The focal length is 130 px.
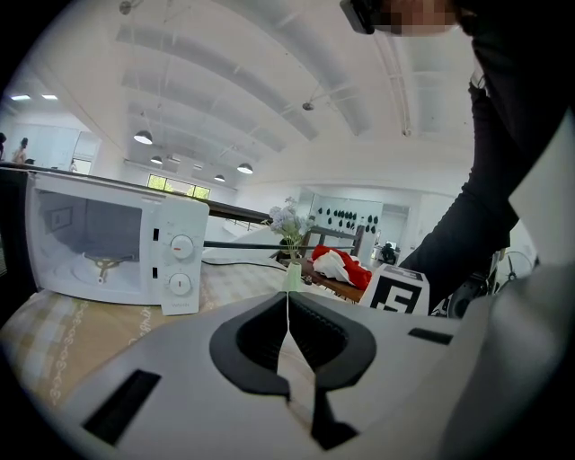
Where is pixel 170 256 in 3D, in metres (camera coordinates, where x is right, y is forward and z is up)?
(-0.207, 0.196, -0.051)

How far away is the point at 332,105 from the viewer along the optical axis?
2.096 meters

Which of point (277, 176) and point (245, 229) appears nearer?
point (277, 176)

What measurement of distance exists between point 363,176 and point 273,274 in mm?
3088

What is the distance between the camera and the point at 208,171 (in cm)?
527.9

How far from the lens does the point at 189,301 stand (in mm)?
228

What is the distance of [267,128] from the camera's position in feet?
11.504

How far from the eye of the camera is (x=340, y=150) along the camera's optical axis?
10.218ft

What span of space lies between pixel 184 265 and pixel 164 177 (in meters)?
6.851

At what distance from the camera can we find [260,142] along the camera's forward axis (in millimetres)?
4013

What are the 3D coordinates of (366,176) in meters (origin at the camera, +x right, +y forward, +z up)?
(1.775, 2.686, 1.149)

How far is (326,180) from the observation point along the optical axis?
11.011 feet

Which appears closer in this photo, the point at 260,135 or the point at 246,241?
the point at 246,241

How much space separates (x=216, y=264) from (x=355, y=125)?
12.422ft

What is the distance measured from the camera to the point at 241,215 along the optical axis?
0.763 meters

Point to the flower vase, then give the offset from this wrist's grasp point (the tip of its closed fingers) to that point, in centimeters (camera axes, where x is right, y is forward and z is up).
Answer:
[289,238], offset (0.1, 30.7, 2.0)

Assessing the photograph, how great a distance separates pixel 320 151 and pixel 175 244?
13.667ft
